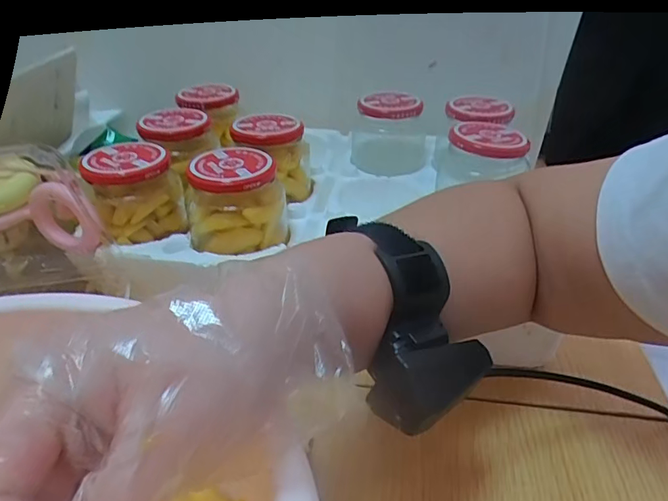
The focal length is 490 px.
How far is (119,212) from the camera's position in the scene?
39.7 cm

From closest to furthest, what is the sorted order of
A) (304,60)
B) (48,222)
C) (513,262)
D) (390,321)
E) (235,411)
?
1. (235,411)
2. (390,321)
3. (513,262)
4. (48,222)
5. (304,60)

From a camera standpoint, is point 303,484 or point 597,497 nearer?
point 303,484

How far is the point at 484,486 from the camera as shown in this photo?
0.31m

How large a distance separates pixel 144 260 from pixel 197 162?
0.09m

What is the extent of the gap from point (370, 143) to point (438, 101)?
0.09m

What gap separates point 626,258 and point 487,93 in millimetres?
332

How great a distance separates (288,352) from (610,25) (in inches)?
24.66

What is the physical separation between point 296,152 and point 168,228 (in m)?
0.14

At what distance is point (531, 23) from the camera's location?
19.04 inches

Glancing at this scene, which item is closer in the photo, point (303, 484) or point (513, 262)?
point (303, 484)

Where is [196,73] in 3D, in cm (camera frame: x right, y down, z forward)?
(-20.6, -26.7, 73.6)

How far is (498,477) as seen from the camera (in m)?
0.32

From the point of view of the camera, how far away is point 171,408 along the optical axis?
14.8 cm

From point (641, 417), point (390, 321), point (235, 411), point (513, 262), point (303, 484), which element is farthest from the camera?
point (641, 417)

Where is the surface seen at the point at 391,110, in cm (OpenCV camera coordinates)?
(6.1, -14.9, 51.9)

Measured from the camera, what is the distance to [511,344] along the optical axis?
1.236 ft

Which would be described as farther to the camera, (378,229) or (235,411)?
(378,229)

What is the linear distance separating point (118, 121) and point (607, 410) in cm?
67.5

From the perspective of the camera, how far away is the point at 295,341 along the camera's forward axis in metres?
0.18

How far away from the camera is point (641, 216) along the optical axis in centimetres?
24.4

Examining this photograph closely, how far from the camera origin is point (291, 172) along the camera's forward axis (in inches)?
18.89

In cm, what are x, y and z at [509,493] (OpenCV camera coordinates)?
(11.1, 15.3, 30.8)
